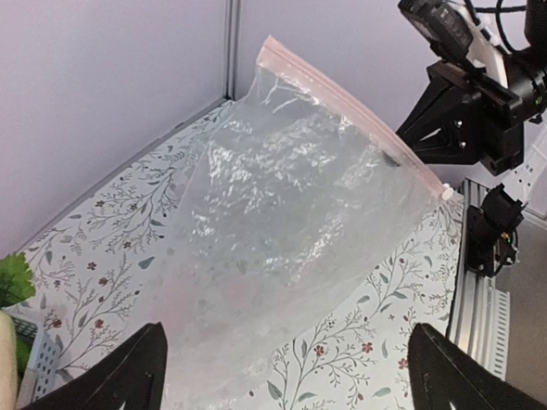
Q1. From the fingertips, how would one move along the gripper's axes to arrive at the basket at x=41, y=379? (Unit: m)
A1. The three-part move needed to put the fingertips on the basket is 0.317 m left, 0.257 m down and 0.069 m forward.

